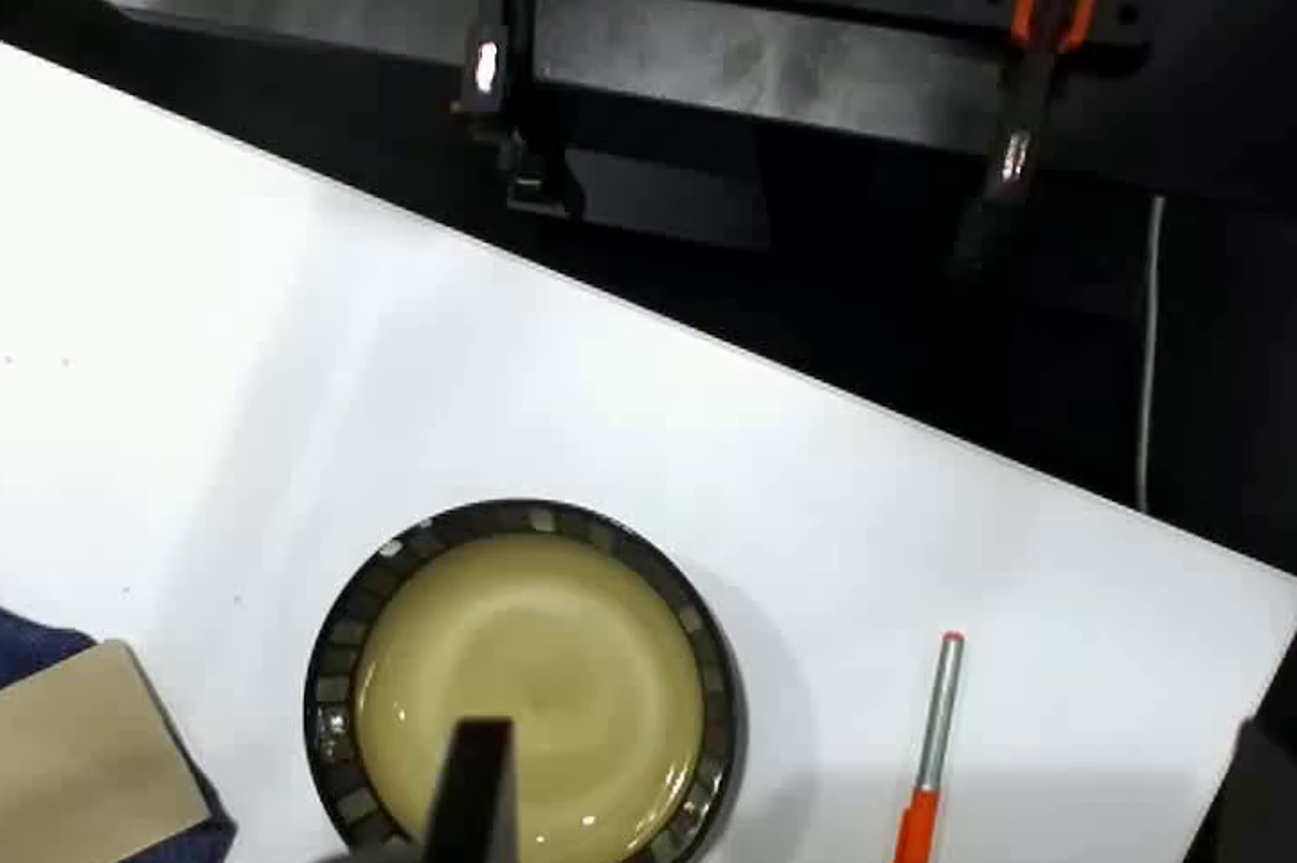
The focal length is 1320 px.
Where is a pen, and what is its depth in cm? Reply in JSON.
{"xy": [930, 779], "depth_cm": 63.5}
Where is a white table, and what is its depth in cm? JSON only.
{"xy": [51, 382], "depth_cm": 66.1}
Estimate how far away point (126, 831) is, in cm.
63.7
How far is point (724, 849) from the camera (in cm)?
65.2
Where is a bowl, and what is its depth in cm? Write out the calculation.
Location: (536, 658)
Edge pixels: (329, 616), (731, 796)
Size in pixels = sqrt((731 - 329)^2 + (796 - 616)^2) = 440 px
True size ≈ 19.8 cm
Depth = focal length * true size / size in pixels = 1320 * 19.8 / 440 = 59.4 cm
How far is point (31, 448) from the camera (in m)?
0.665
